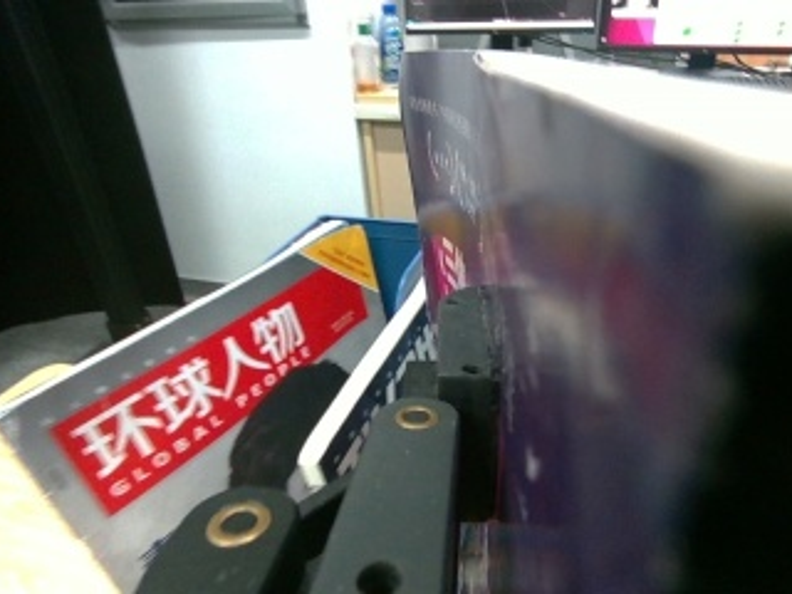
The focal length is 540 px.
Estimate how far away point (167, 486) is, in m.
0.252
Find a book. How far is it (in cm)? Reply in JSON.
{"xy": [144, 434], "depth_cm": 24.4}
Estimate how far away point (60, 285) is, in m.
1.610
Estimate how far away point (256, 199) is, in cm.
170.3
